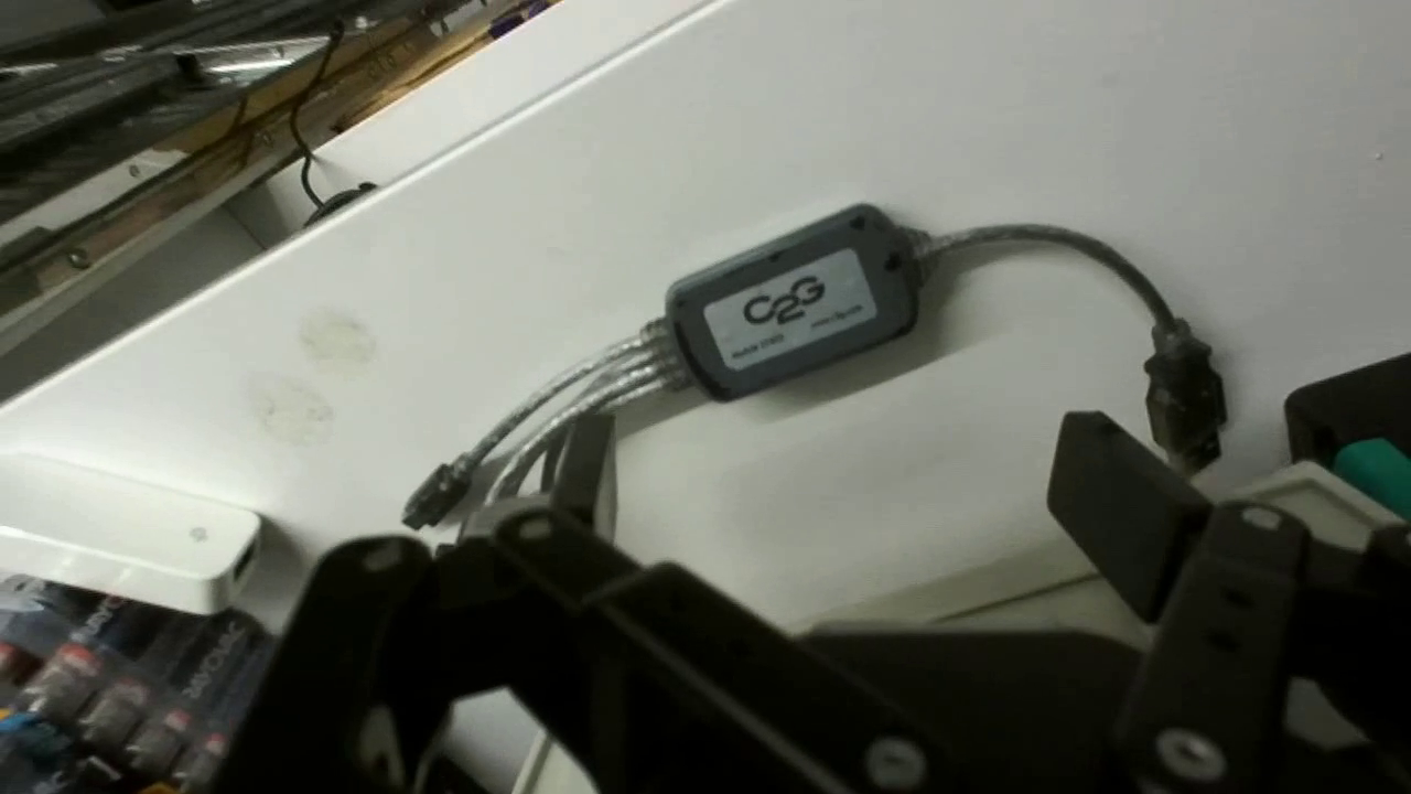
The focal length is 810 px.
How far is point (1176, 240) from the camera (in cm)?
18.6
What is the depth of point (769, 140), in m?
0.18
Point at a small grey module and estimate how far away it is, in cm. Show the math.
Position in the image: (810, 301)
Endpoints: (714, 341), (867, 280)
Size in pixels = √((867 − 714)² + (341 − 280)²) = 165 px
Physical size ≈ 3.8 cm
Distance = focal length × physical size ÷ size in pixels = 810 × 3.8 ÷ 165 = 18.7 cm
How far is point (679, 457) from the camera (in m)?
0.23
